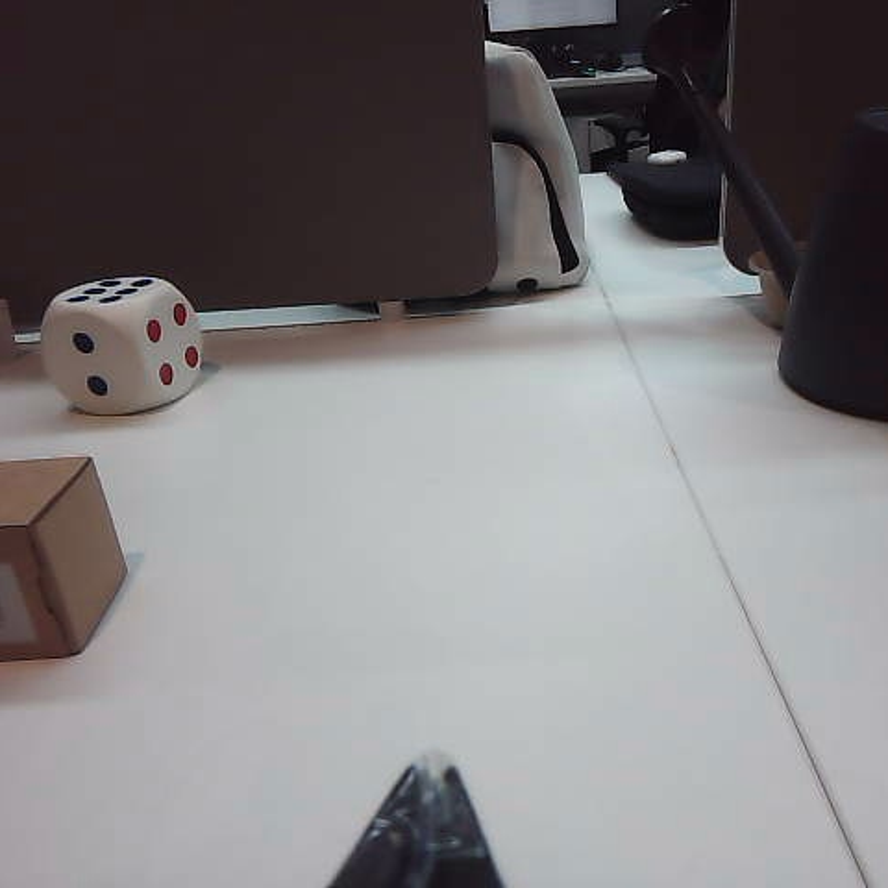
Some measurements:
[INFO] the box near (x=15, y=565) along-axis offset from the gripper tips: 20.4 cm
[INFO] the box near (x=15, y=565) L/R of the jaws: left
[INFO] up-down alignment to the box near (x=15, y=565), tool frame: down by 14.4 cm
